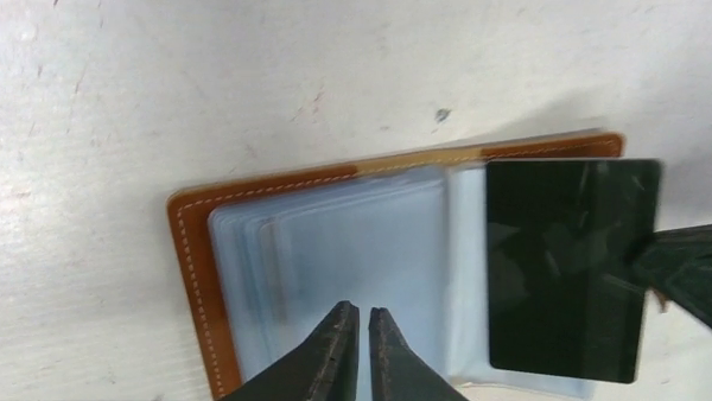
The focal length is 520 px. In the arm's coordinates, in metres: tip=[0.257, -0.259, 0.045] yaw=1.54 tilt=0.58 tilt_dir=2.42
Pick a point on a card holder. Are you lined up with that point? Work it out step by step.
Card holder: at (259, 230)
Where the gripper would land: (336, 278)
Gap right in the picture ≈ -0.023 m
Gap up in the picture ≈ 0.019 m
Picture right, in the arm's axes = (cos(yaw), sin(yaw)) = (cos(1.54), sin(1.54)) = (0.031, 1.000)
Picture up, in the arm's axes = (-sin(yaw), cos(yaw)) = (-1.000, 0.031)
Move = gap right × picture right + gap up × picture up = -0.023 × (0.031, 1.000) + 0.019 × (-1.000, 0.031) = (-0.020, -0.022) m
Target = tip + move = (0.257, -0.259) + (-0.020, -0.022) = (0.237, -0.281) m
Distance to move = √((-0.020)² + (-0.022)²) = 0.030 m
Lined up (within 0.02 m)? 0.030 ≥ 0.02, so no
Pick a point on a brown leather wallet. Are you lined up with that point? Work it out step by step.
Brown leather wallet: at (192, 203)
Where the gripper would land: (336, 278)
Gap right in the picture ≈ -0.041 m
Gap up in the picture ≈ 0.029 m
Picture right, in the arm's axes = (cos(yaw), sin(yaw)) = (cos(1.54), sin(1.54)) = (0.031, 1.000)
Picture up, in the arm's axes = (-sin(yaw), cos(yaw)) = (-1.000, 0.031)
Move = gap right × picture right + gap up × picture up = -0.041 × (0.031, 1.000) + 0.029 × (-1.000, 0.031) = (-0.030, -0.040) m
Target = tip + move = (0.257, -0.259) + (-0.030, -0.040) = (0.227, -0.299) m
Distance to move = √((-0.030)² + (-0.040)²) = 0.050 m
Lined up (within 0.02 m)? 0.050 ≥ 0.02, so no
